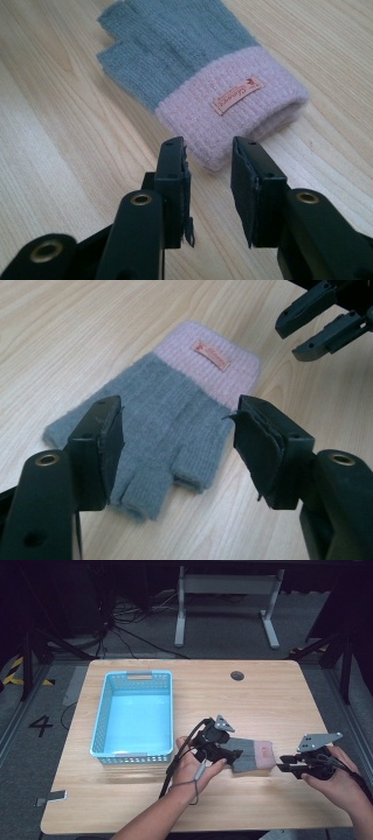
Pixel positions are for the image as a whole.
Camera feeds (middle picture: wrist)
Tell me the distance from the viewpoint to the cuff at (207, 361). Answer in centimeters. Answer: 19.6 cm
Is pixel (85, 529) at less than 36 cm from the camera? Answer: Yep
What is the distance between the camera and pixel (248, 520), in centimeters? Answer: 18.6 cm
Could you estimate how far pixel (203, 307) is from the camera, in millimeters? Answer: 286 mm
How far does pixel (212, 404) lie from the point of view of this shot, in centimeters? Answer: 18.9 cm
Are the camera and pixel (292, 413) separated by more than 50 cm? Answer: Nope
